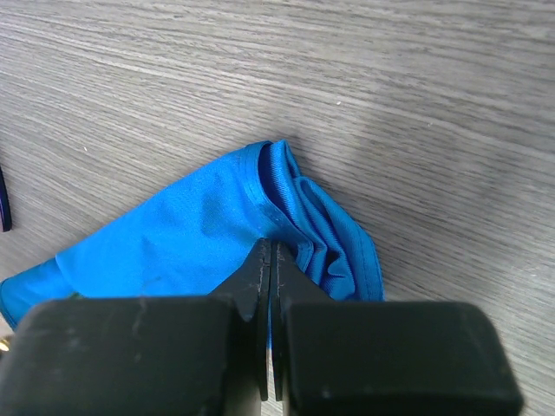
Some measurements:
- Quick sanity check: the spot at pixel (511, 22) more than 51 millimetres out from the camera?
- Yes.
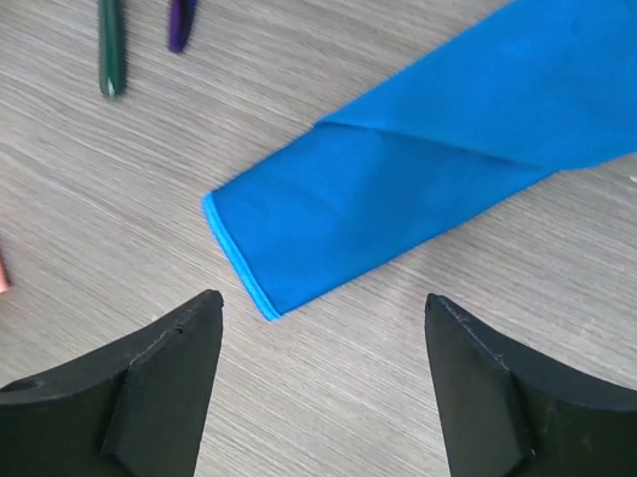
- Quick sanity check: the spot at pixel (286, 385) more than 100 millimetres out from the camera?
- Yes.
